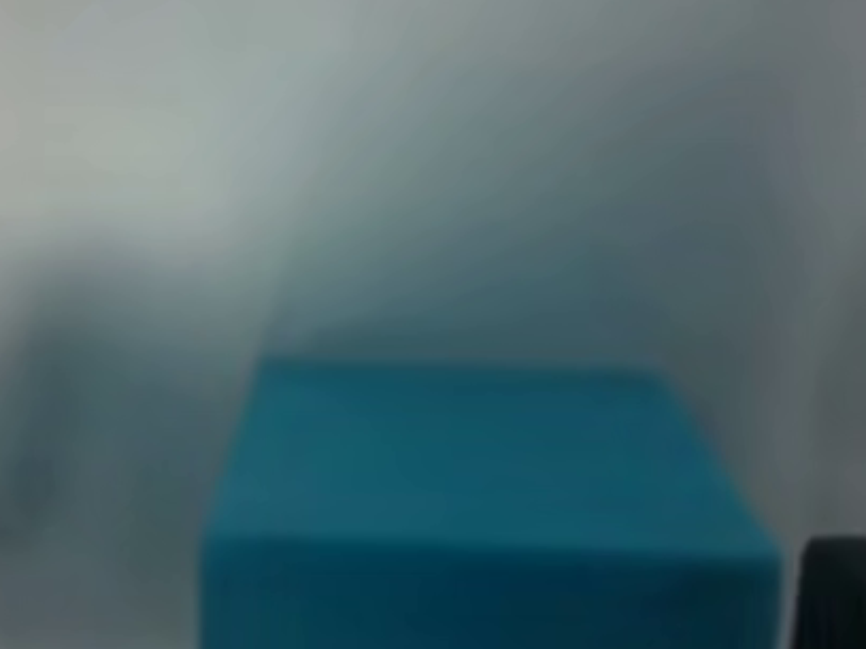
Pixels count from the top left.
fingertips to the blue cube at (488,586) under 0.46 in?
No.
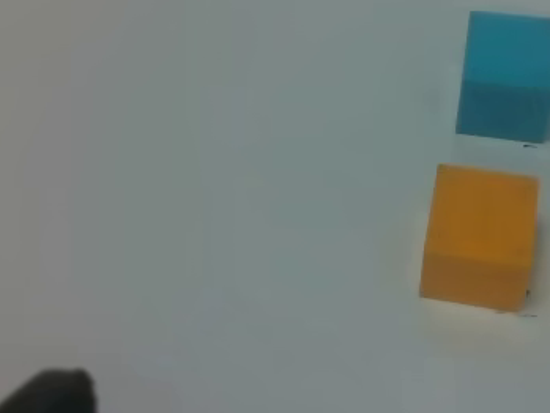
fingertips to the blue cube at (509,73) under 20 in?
Yes.
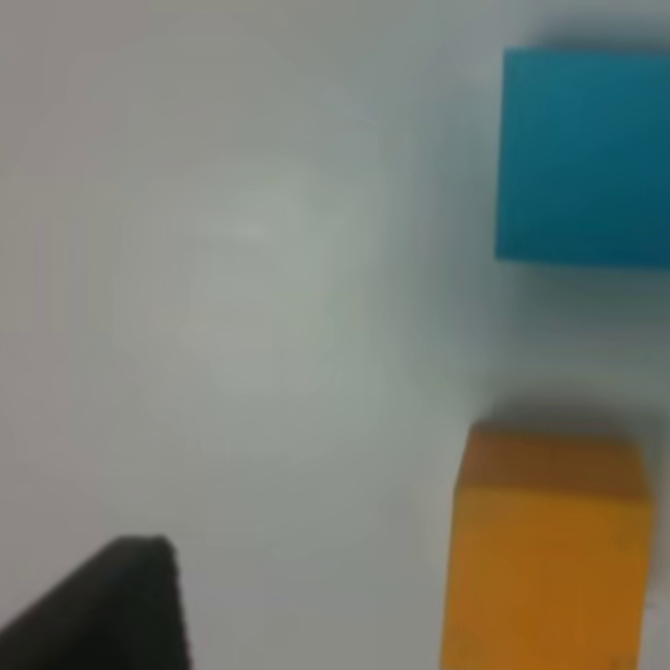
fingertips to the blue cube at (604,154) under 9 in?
Yes.
